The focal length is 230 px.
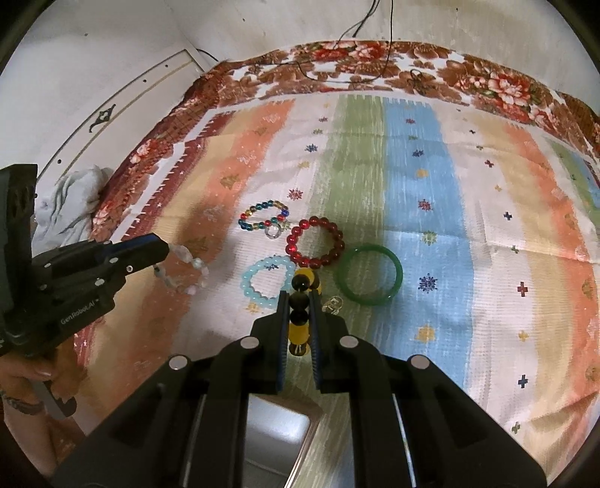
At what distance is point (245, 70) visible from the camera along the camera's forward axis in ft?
2.321

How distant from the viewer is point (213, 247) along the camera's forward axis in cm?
31.9

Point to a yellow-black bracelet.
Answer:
(300,315)

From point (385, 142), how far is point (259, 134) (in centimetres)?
26.5

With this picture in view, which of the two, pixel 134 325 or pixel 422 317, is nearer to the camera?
pixel 422 317

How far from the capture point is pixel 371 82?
51.9cm

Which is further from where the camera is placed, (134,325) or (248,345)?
(134,325)

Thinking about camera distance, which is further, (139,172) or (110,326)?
(139,172)

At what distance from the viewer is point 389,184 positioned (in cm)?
31.4

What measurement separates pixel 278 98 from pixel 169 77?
0.655 meters

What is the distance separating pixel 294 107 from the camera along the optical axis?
1.641 ft

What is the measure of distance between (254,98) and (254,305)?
62.6 cm

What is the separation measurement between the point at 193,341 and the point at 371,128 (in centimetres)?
46.7

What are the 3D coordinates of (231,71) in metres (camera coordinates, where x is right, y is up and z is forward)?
(-0.282, 0.706, 0.728)

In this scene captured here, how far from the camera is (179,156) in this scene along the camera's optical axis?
506mm

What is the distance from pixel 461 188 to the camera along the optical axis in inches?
11.03

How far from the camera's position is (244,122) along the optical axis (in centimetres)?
51.5

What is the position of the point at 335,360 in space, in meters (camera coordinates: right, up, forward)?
(0.012, -0.041, 0.072)
